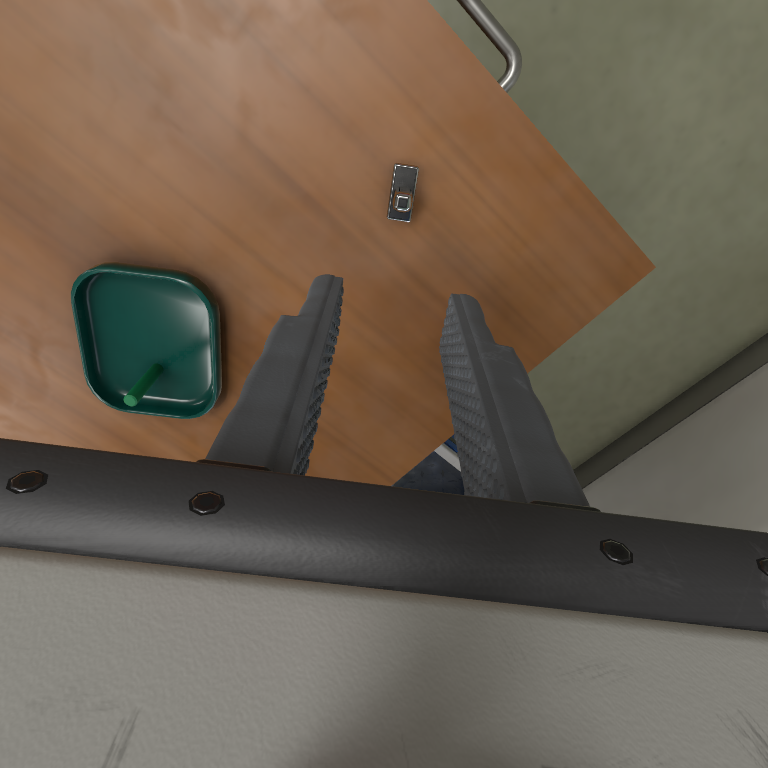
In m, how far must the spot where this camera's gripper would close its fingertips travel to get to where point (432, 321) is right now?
0.125

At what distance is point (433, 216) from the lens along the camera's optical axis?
0.296 meters

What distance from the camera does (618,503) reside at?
1161mm

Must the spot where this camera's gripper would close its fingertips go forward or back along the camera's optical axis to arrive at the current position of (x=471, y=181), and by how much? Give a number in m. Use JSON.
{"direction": "forward", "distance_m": 0.080}

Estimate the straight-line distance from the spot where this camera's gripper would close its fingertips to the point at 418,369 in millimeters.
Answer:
141

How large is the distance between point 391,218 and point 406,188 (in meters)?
0.020

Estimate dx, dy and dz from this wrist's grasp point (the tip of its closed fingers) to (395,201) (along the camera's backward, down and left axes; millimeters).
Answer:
(-64, -67, -2)

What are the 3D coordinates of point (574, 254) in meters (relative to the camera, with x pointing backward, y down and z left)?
(-0.305, -0.076, -0.112)

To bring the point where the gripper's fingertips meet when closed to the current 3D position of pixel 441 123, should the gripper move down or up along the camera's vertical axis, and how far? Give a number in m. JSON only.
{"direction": "up", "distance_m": 0.108}

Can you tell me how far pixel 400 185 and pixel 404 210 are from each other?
22 millimetres

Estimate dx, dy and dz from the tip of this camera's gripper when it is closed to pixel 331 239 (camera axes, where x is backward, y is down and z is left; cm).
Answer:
(-9.7, -5.6, 3.4)

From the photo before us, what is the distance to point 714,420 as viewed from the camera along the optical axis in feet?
3.618

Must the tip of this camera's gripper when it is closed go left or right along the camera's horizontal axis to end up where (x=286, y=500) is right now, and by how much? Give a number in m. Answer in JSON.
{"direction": "left", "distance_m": 0.017}

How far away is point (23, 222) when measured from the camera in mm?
302

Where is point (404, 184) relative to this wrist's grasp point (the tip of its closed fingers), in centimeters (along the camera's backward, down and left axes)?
(-7.8, -8.1, -0.8)

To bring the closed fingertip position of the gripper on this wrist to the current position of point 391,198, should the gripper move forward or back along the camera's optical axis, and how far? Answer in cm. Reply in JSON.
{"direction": "forward", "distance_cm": 8.2}

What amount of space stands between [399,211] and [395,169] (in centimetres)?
2.6

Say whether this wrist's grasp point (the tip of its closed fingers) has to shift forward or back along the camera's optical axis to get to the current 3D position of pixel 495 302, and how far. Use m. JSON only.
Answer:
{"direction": "forward", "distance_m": 0.114}

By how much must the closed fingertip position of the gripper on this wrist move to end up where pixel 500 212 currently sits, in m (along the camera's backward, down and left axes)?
(-0.088, -0.069, -0.062)

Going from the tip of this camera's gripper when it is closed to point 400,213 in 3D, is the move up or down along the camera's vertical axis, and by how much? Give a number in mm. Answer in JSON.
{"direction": "up", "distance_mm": 68}
